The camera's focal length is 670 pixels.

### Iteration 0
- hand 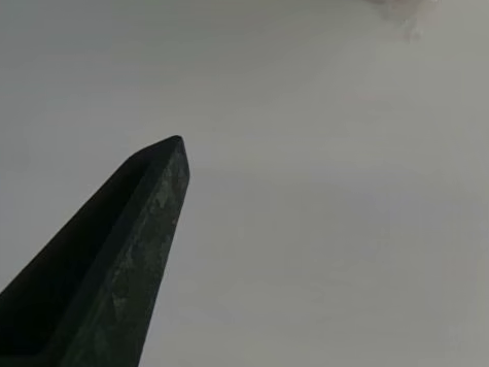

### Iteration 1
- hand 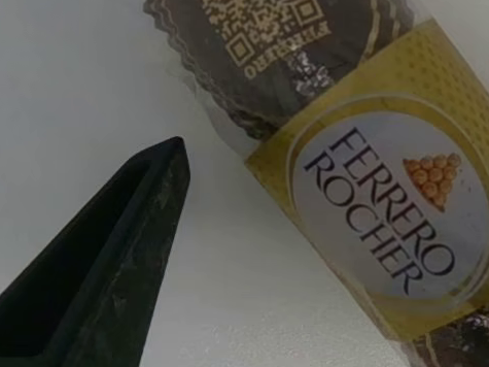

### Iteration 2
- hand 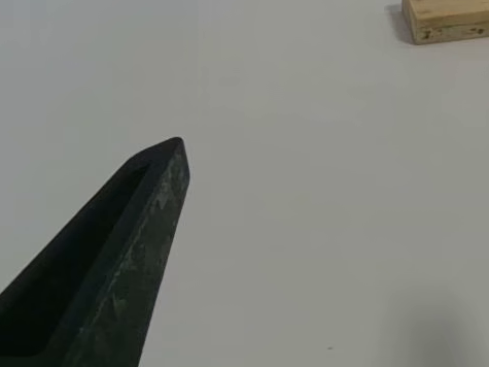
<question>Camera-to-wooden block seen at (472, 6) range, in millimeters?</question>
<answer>~274 mm.</answer>
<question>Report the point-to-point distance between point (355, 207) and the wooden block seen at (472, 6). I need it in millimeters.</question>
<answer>~114 mm.</answer>
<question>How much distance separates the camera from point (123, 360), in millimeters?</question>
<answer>~95 mm.</answer>
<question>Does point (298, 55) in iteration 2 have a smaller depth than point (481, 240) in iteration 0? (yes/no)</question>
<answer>No.</answer>
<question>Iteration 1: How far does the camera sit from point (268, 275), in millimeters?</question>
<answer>~148 mm.</answer>
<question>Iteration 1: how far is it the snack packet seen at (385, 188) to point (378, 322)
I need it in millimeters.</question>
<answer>~30 mm.</answer>
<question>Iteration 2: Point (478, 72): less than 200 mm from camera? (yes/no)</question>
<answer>No.</answer>
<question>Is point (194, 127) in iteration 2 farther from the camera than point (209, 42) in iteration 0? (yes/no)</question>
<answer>Yes.</answer>
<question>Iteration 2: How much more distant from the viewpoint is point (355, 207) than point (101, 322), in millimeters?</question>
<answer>~138 mm.</answer>
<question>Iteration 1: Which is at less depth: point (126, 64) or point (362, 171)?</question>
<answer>Point (362, 171).</answer>
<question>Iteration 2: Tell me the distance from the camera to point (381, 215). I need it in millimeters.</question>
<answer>~221 mm.</answer>
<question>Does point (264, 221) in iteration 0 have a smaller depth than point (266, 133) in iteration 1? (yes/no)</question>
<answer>No.</answer>
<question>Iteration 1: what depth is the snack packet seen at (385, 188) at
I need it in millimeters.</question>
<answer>~106 mm.</answer>
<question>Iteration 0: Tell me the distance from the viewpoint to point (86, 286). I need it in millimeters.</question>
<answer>~89 mm.</answer>
